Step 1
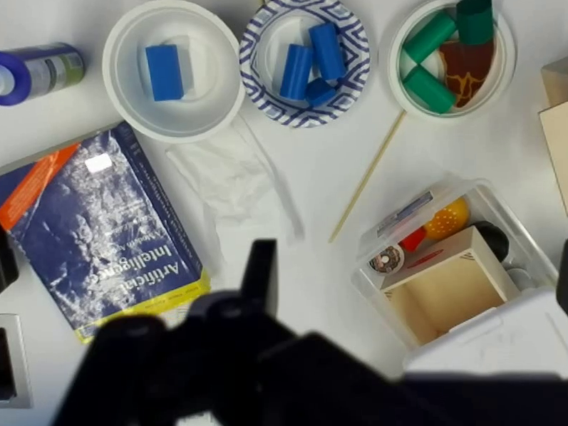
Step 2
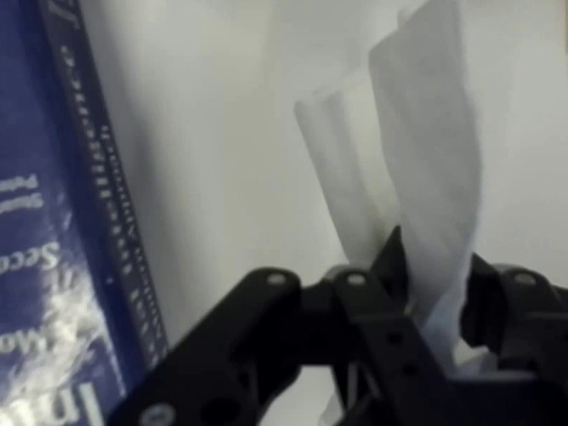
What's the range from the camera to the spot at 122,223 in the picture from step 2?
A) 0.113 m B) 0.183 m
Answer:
B
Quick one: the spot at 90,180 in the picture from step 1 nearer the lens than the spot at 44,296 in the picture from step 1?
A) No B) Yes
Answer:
B
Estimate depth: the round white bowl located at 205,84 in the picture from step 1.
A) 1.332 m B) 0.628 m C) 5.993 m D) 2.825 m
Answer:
B
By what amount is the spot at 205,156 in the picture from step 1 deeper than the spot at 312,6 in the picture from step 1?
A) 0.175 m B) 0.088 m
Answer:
B
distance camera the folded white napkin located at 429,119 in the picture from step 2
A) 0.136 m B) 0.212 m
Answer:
A
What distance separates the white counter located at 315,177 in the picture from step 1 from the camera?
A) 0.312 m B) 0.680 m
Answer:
B
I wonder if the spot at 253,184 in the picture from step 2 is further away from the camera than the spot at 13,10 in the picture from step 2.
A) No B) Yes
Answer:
B
